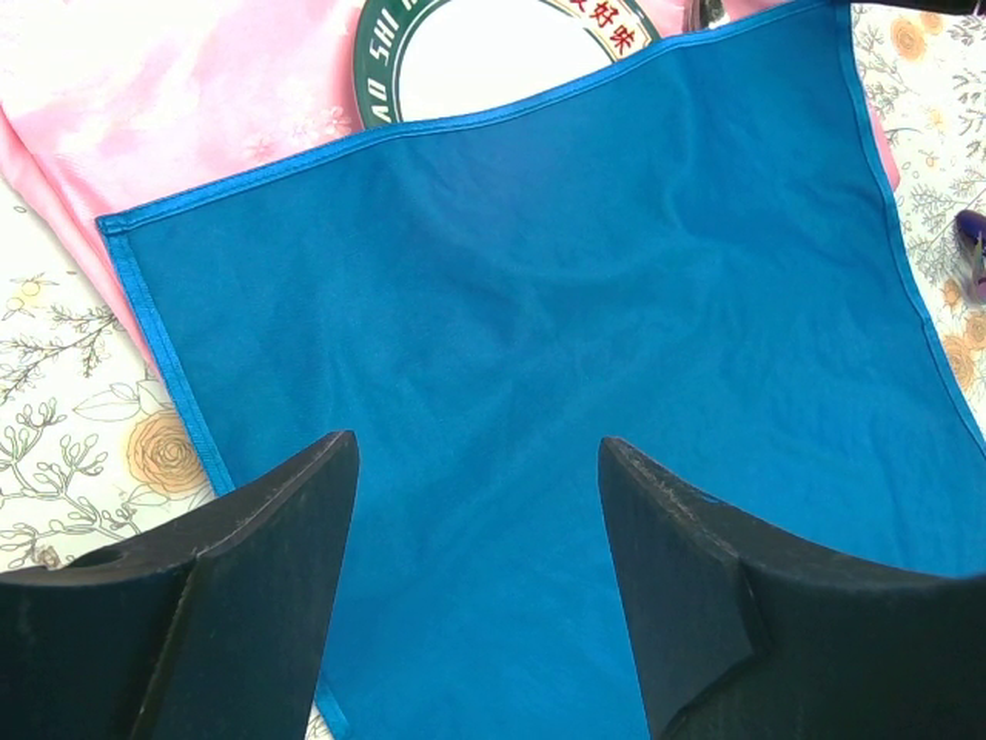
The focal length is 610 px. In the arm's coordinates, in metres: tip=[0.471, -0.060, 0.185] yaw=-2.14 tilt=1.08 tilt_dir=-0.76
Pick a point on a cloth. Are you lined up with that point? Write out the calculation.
Cloth: at (495, 292)
Spot straight below the gripper: (371, 464)
Gap right in the picture: about 0.061 m
Gap up in the picture: about 0.091 m
Picture right, in the arm's axes = (cos(yaw), sin(yaw)) = (cos(-2.14), sin(-2.14)) = (-0.539, -0.842)
Picture up, in the arm's axes = (-sin(yaw), cos(yaw)) = (0.842, -0.539)
Move = gap right * picture right + gap up * picture up = 0.061 * (-0.539, -0.842) + 0.091 * (0.842, -0.539) = (0.044, -0.100) m
Goal = tip + move = (0.471, -0.060) + (0.044, -0.100) = (0.515, -0.160) m
Length of the move = sqrt(0.044^2 + (-0.100)^2) = 0.109 m
Lined up (within 0.02 m)? 0.109 >= 0.02, so no
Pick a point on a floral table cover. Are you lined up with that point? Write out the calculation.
Floral table cover: at (100, 466)
Spot straight below the gripper: (371, 464)
Gap right in the picture: about -0.117 m
Gap up in the picture: about -0.003 m
Picture right, in the arm's axes = (cos(yaw), sin(yaw)) = (cos(-2.14), sin(-2.14)) = (-0.539, -0.842)
Picture up, in the arm's axes = (-sin(yaw), cos(yaw)) = (0.842, -0.539)
Move = gap right * picture right + gap up * picture up = -0.117 * (-0.539, -0.842) + (-0.003) * (0.842, -0.539) = (0.061, 0.100) m
Goal = tip + move = (0.471, -0.060) + (0.061, 0.100) = (0.532, 0.040) m
Length of the move = sqrt(0.061^2 + 0.100^2) = 0.117 m
Lined up (within 0.02 m)? 0.117 >= 0.02, so no
